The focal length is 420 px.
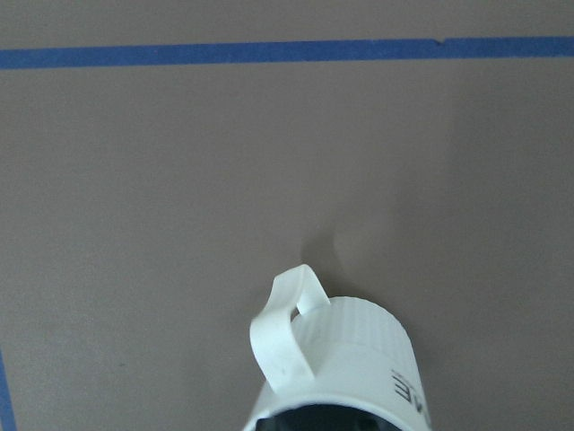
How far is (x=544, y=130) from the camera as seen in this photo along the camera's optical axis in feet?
0.714

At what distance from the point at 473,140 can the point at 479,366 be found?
135 mm

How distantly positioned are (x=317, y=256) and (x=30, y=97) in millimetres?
181

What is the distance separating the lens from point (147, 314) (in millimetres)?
253

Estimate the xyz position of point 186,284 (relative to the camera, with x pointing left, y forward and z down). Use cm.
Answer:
(6.0, 24.7, 3.9)

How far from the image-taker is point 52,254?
247 millimetres

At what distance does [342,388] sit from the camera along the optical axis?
0.152 meters

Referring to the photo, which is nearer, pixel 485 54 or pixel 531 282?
pixel 485 54

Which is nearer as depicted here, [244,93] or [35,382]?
[244,93]

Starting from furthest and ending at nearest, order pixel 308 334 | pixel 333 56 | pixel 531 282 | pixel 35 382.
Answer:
pixel 35 382 → pixel 531 282 → pixel 333 56 → pixel 308 334

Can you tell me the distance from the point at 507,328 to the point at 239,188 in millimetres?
175

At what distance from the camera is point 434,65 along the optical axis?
8.38 inches

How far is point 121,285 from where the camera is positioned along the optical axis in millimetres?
250

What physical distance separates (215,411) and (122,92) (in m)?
0.200

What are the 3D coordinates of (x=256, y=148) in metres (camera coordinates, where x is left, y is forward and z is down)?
(0.017, 0.227, -0.038)

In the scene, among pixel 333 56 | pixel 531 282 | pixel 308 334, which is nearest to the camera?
pixel 308 334

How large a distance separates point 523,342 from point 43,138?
29.9cm

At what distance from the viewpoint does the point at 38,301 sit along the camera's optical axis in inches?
10.03

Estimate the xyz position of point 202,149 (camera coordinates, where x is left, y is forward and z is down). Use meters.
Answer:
(0.047, 0.229, -0.037)

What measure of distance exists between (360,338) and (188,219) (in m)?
0.115

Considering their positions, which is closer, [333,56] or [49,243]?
[333,56]

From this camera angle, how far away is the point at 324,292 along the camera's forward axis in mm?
226

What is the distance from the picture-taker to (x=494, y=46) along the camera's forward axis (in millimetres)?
209
